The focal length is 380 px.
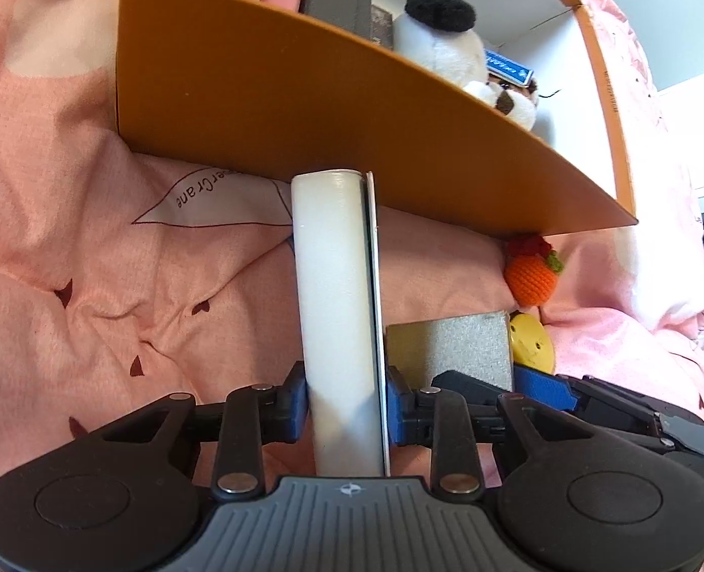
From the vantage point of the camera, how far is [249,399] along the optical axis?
3.75 inches

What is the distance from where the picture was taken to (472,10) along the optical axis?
15.6cm

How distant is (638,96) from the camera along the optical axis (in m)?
0.30

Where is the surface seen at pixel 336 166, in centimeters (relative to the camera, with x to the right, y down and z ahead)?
(-0.7, -5.6, 17.1)

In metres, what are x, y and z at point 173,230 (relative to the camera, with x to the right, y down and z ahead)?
(-0.082, -0.026, 0.159)

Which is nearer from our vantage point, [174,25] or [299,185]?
[174,25]

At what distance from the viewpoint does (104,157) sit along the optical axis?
0.424ft

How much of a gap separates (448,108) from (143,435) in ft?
0.43

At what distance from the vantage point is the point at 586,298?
28.7 cm

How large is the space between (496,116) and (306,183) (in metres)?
0.07

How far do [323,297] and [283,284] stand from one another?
0.07m

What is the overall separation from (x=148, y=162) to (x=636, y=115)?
442mm

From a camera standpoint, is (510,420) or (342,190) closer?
(510,420)

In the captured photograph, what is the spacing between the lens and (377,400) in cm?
12.7

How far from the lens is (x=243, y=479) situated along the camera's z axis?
61mm

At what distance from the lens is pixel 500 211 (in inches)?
8.65

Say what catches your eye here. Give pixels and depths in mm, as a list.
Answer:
- pink bedding [45,227]: 103 mm

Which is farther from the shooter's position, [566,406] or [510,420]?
[566,406]
